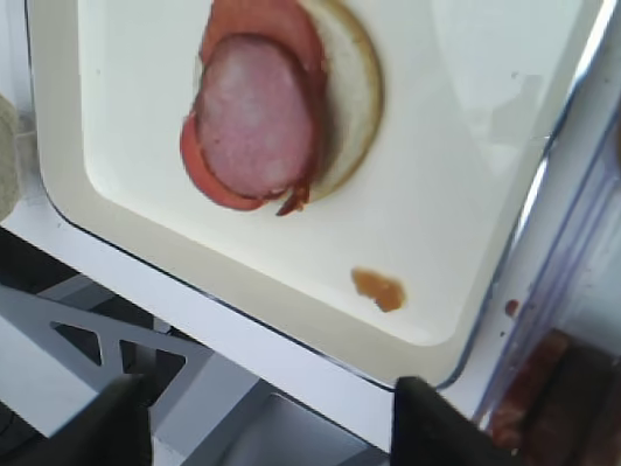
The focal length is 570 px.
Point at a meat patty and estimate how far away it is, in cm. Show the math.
Pixel: (257, 122)
Edge pixels: (257, 36), (257, 197)
Size in pixels = 197 − 36 = 161 px
Real size ≈ 5.9 cm
Distance = focal length × real size ÷ size in pixels = 570 × 5.9 ÷ 161 = 20.9 cm
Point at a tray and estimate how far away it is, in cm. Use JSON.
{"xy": [425, 216], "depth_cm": 22.8}
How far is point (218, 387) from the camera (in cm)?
57.6
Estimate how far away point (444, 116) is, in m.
0.209
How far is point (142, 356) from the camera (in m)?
0.561
